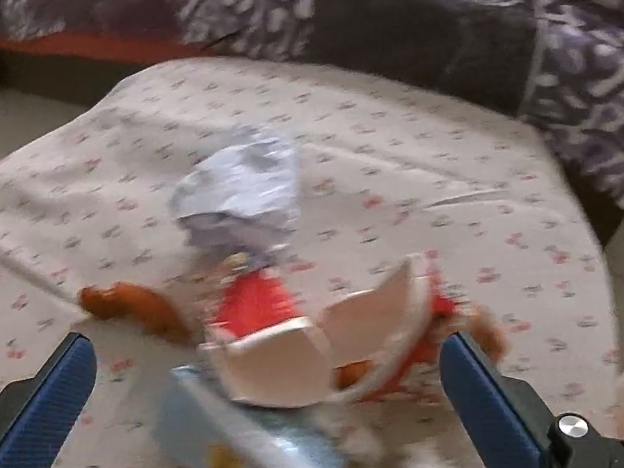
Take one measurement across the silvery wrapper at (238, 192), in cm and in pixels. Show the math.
Real size ~ 7.9 cm
Opposite edges: (177, 186), (297, 198)
Apparent size = sqrt((297 - 177)**2 + (198 - 186)**2) = 121 px
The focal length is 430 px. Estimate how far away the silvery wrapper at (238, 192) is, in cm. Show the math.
Distance from the camera = focal length * real size / apparent size = 430 * 7.9 / 121 = 28.1 cm
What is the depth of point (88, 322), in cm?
27.6
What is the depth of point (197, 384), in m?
0.19
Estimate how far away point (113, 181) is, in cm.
37.2
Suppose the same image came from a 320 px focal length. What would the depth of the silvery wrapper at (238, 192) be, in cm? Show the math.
Distance from the camera = focal length * real size / apparent size = 320 * 7.9 / 121 = 20.9 cm
